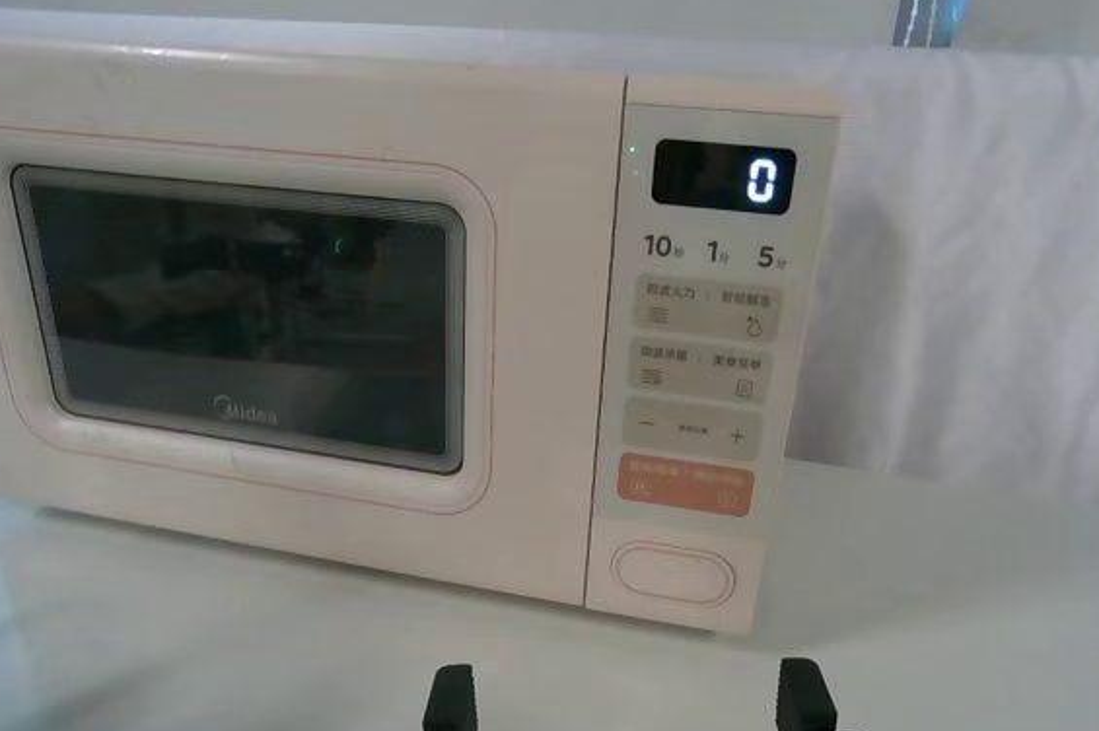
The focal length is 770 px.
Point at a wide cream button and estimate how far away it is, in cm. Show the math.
Location: (675, 574)
Edges: (611, 563), (734, 583)
Apparent span = sqrt((734 - 611)^2 + (583 - 563)^2) = 125 px
Actual span ≈ 5.8 cm
Distance from the camera = focal length * actual span / apparent span = 770 * 5.8 / 125 = 35.7 cm
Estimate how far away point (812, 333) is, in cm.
64.1
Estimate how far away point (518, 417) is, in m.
0.343
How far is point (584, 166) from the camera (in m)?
0.298
